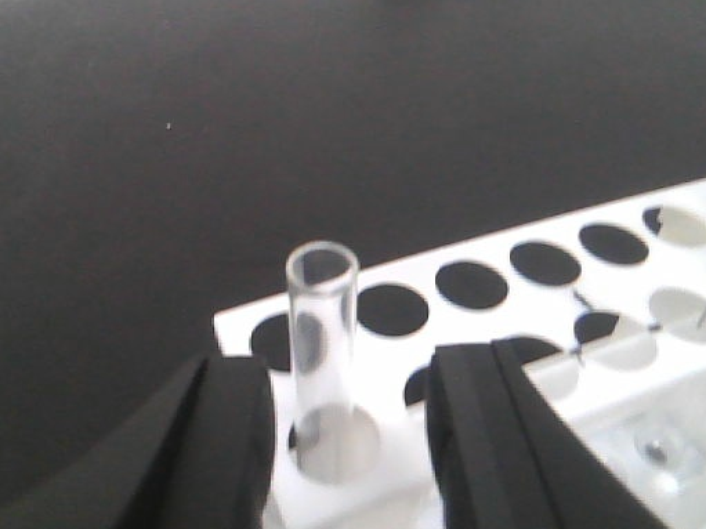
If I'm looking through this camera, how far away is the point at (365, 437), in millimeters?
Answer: The depth is 181mm.
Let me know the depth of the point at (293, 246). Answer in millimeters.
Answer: 367mm or so.
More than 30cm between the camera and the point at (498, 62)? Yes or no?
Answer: Yes
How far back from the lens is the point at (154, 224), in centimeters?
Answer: About 37.3cm.
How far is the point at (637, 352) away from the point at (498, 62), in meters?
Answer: It comes to 0.376m.
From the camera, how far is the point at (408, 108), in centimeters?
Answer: 47.7cm or so.
